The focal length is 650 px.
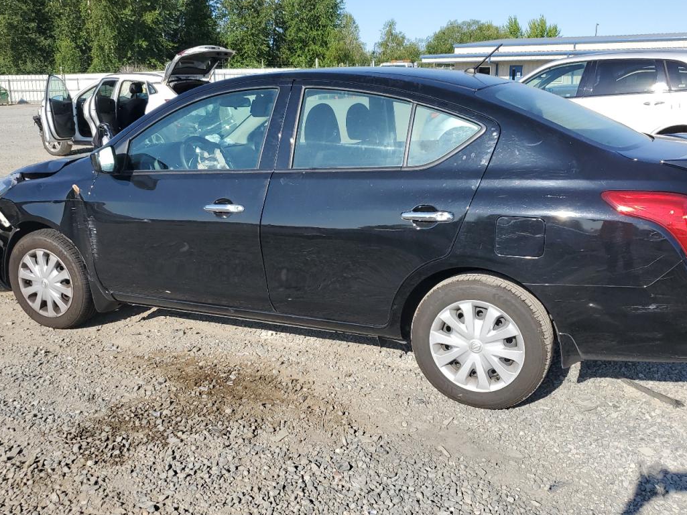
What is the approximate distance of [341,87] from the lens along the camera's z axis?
377 cm

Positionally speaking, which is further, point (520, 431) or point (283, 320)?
point (283, 320)

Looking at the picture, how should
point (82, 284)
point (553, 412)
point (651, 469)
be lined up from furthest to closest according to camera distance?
point (82, 284) → point (553, 412) → point (651, 469)

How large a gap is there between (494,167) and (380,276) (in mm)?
838

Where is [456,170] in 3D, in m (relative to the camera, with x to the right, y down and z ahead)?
(0.59, -0.45, 3.35)

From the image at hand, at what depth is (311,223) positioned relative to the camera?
11.9 ft

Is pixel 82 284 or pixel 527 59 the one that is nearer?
pixel 82 284

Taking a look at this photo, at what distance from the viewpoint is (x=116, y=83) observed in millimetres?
14163

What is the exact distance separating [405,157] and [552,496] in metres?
1.83

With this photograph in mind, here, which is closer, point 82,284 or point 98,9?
point 82,284

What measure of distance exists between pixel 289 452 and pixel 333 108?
76.3 inches

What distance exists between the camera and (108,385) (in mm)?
3874

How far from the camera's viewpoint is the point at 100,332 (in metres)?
4.69

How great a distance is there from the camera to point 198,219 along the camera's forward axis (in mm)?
3955

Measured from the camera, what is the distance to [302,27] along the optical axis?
55.6 metres

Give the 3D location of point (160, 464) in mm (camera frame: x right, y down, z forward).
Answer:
(-867, 982, 3080)

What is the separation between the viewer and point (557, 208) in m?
3.09

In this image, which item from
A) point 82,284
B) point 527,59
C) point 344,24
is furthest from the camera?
point 344,24

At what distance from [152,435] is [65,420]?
533 millimetres

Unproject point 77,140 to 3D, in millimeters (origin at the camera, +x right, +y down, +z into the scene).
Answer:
(-5929, -2614, 14518)

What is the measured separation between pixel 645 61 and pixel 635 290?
22.9 ft

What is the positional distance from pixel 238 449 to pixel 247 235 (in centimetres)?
124

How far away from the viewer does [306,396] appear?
12.2 feet
